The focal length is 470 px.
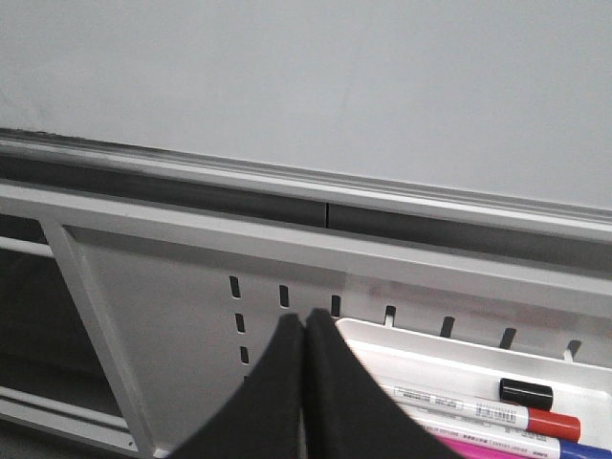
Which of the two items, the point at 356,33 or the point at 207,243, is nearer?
the point at 356,33

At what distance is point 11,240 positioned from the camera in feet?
1.287

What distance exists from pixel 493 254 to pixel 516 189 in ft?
0.163

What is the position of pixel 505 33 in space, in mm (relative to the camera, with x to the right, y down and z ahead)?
(86, -81, 207)

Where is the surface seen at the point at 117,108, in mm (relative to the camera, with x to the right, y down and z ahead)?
(-115, -66, 281)

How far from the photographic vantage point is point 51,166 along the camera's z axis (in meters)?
0.328

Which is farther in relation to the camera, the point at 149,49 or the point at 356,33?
the point at 149,49

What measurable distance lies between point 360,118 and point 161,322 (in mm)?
268

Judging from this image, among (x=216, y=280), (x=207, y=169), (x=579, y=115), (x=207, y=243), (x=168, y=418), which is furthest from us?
(x=168, y=418)

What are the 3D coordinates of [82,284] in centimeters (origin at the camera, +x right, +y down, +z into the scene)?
(-18.7, 5.3, 38.8)

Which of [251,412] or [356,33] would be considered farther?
[356,33]

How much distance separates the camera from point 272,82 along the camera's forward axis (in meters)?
0.247

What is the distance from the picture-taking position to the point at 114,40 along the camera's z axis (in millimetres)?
255

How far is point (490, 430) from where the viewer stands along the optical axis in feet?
0.967

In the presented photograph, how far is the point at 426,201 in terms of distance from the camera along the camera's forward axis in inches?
10.38

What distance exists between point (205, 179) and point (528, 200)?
0.187 metres

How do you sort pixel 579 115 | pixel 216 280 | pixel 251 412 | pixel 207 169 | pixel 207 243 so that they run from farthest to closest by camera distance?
pixel 216 280 > pixel 207 243 > pixel 207 169 > pixel 579 115 > pixel 251 412

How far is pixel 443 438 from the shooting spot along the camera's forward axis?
293mm

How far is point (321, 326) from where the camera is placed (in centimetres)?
10.2

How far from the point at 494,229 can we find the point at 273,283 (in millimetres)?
160

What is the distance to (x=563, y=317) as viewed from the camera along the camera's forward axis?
0.300m

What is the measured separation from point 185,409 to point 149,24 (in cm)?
39.2

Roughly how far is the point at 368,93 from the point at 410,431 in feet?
0.643
